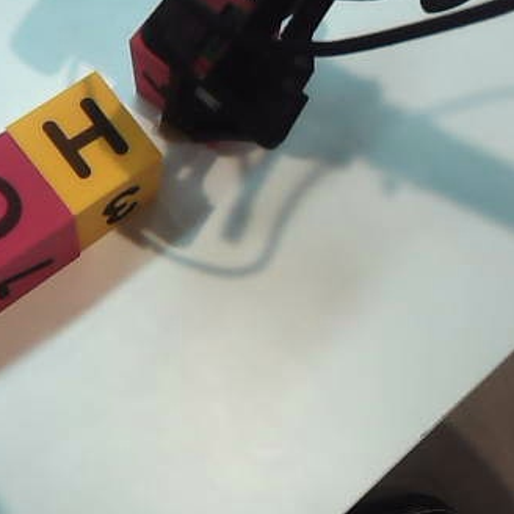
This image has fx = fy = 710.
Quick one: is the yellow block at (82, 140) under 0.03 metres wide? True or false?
False
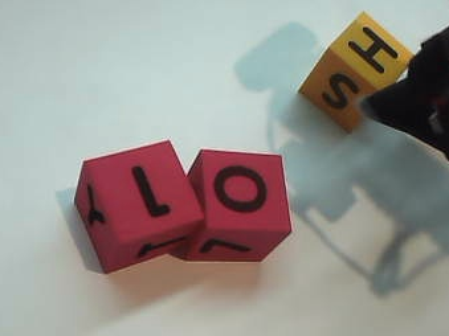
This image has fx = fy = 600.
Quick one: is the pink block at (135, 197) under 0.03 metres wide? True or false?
False
